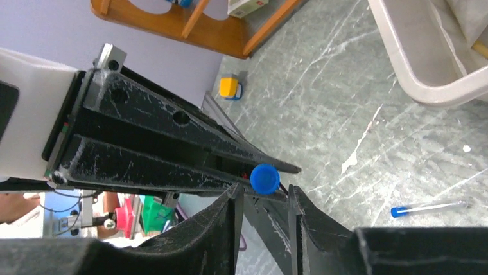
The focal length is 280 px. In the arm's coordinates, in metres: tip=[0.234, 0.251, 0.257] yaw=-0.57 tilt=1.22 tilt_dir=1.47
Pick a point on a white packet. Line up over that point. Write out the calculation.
White packet: at (473, 14)
Spot straight below the gripper: (449, 186)
Gap right in the image ≈ 0.048 m
Gap up in the image ≈ 0.158 m
Image right, in the arm's axes = (cos(yaw), sin(yaw)) = (cos(-0.57), sin(-0.57)) = (0.842, -0.540)
Image up, in the arm's axes = (-sin(yaw), cos(yaw)) = (0.540, 0.842)
Move = gap right × image right + gap up × image up = 0.048 × (0.842, -0.540) + 0.158 × (0.540, 0.842) = (0.126, 0.107) m
New position = tip + move = (0.234, 0.251) + (0.126, 0.107) = (0.360, 0.358) m
Distance to move = √(0.126² + 0.107²) = 0.165 m
Already lined up (within 0.02 m)? 0.165 ≥ 0.02, so no
